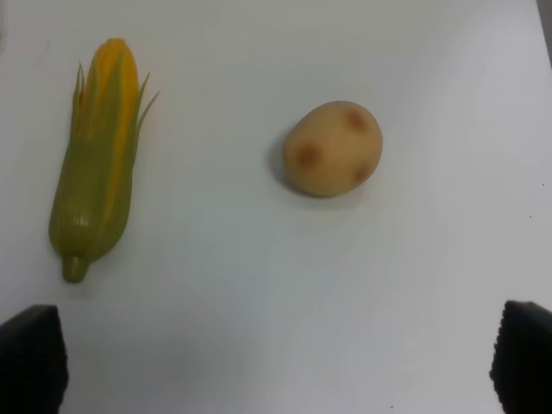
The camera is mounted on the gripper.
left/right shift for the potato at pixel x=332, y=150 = right by 3.6 cm
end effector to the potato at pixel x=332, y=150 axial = 24.7 cm
